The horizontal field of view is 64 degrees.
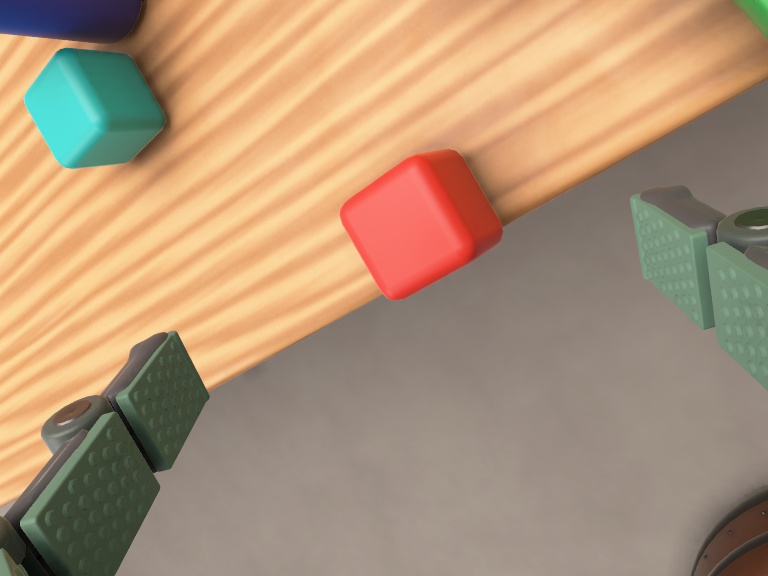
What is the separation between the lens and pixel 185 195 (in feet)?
1.197

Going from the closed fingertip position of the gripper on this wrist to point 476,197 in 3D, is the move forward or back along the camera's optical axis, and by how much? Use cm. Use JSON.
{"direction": "forward", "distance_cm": 9.4}

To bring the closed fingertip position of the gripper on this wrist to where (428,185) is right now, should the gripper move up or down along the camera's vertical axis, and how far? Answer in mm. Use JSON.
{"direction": "up", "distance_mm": 46}

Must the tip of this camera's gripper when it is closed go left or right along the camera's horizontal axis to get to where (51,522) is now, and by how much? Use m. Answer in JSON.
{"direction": "left", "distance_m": 0.067}

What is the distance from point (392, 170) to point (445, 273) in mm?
47

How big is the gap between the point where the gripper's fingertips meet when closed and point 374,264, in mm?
91

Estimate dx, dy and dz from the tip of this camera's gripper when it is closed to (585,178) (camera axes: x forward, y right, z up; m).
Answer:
(0.093, 0.081, 0.053)

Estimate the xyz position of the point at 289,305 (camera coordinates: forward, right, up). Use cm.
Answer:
(35.0, -5.4, -1.0)

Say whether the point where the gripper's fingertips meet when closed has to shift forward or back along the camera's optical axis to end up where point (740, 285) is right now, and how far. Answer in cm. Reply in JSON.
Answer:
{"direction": "back", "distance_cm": 5.8}

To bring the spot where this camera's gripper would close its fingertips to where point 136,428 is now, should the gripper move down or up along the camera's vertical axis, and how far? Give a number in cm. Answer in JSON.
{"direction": "down", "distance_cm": 2.9}

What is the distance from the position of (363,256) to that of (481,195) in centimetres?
5.9

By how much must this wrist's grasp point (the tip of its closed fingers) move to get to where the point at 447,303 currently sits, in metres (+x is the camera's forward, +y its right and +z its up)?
(0.939, 0.110, -0.022)

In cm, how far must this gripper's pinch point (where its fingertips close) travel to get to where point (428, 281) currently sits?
8.5

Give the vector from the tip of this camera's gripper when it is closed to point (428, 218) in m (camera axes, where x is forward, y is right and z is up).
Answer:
(0.072, 0.012, 0.033)

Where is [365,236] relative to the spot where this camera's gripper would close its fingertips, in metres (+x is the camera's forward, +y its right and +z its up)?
(0.088, -0.013, 0.028)

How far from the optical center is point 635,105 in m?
0.244

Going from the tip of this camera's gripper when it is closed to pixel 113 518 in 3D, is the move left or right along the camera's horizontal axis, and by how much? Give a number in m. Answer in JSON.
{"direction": "left", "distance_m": 0.063}

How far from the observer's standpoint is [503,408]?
111.2 centimetres

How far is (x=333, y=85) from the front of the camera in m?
0.302

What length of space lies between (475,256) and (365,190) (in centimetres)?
5.4
